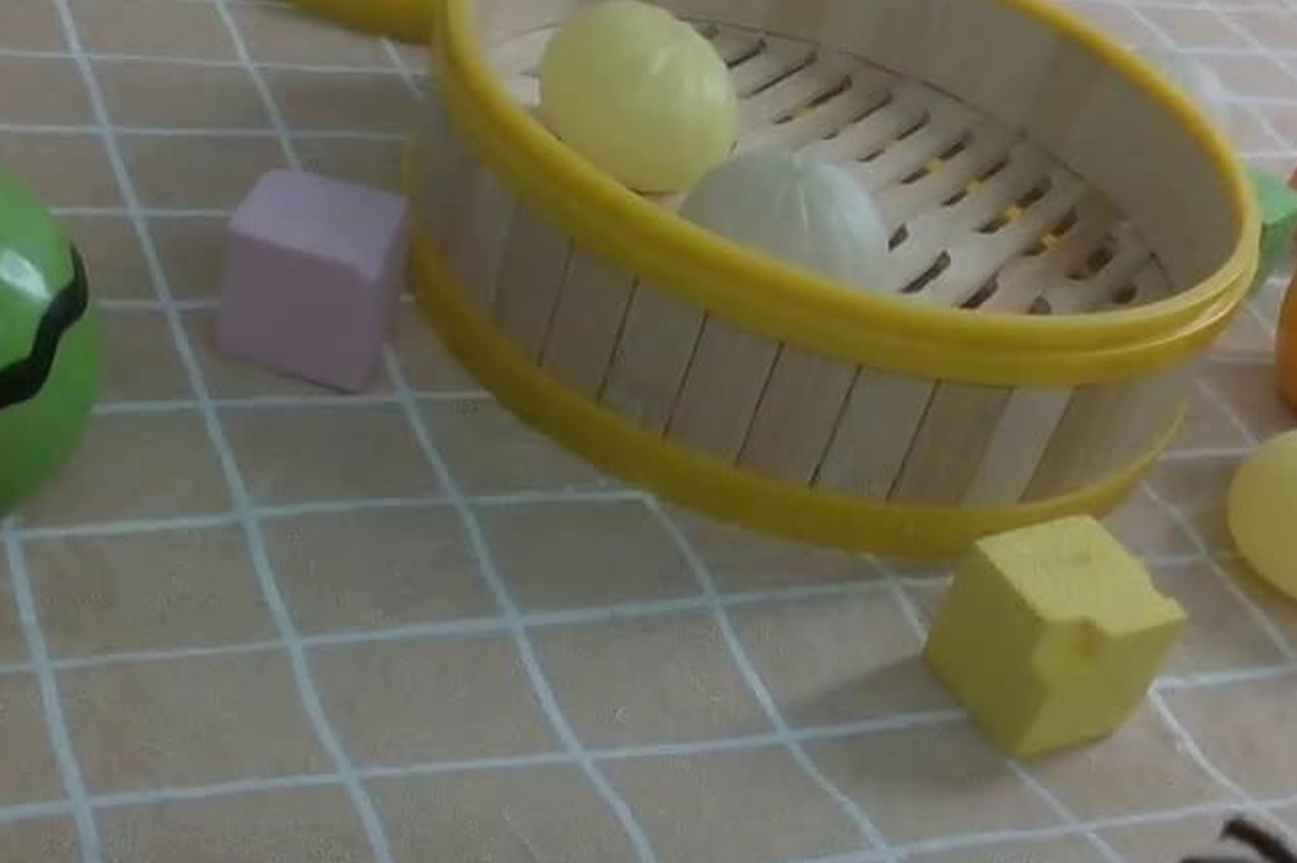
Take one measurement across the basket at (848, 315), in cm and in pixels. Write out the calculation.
Physical size ≈ 19.1 cm
Edges: (439, 98), (1196, 363)
Size in pixels = √((1196 − 439)² + (363 − 98)²) = 802 px
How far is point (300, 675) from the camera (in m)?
0.360
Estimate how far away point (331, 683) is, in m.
0.361
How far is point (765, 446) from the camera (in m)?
0.418
